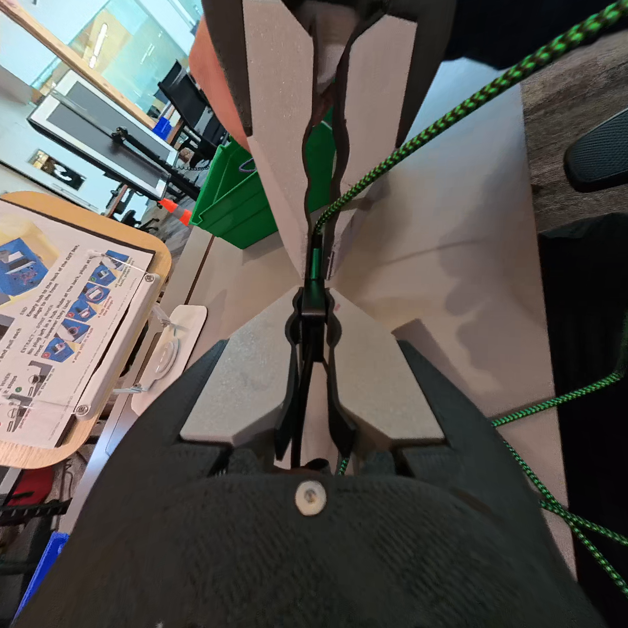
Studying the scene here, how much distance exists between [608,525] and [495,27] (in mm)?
394

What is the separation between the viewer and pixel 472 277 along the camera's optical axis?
0.722 feet

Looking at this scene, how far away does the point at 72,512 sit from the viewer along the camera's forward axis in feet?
1.695

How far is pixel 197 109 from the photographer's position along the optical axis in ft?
8.678

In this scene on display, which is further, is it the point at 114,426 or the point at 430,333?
the point at 114,426

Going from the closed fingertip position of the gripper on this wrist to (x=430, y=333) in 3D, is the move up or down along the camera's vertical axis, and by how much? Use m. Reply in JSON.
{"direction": "down", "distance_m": 0.031}

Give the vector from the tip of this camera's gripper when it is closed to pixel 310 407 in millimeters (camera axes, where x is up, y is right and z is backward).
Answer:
(-111, -3, -117)

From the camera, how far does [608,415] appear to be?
24.2cm

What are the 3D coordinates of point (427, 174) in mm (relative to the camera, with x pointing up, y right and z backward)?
(157, 127, -295)

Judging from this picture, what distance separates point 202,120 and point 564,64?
2.854 m

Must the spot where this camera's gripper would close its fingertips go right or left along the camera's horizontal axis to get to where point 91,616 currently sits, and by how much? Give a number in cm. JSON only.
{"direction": "left", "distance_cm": 3.1}

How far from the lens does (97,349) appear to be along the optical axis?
0.362 meters

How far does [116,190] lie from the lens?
3.947m

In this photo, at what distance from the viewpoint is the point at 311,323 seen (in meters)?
0.117

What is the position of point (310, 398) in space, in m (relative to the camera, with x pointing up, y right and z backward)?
(-0.088, -0.004, -0.274)

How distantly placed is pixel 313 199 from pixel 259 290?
0.522ft

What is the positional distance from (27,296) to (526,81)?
72.91 inches

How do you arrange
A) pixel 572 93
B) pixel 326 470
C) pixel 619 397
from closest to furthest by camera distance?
pixel 326 470 → pixel 619 397 → pixel 572 93

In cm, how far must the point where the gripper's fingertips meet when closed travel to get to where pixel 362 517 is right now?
11.7

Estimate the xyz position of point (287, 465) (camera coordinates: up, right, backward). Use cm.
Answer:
(-14.8, -2.6, -25.7)

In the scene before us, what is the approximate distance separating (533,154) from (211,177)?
3.987 ft

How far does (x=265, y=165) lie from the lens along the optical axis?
111mm

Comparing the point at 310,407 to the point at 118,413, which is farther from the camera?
the point at 118,413

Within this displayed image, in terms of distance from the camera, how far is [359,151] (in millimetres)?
111

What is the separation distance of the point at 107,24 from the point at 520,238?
7.750 meters

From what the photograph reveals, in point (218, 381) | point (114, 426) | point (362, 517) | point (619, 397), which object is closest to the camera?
point (362, 517)
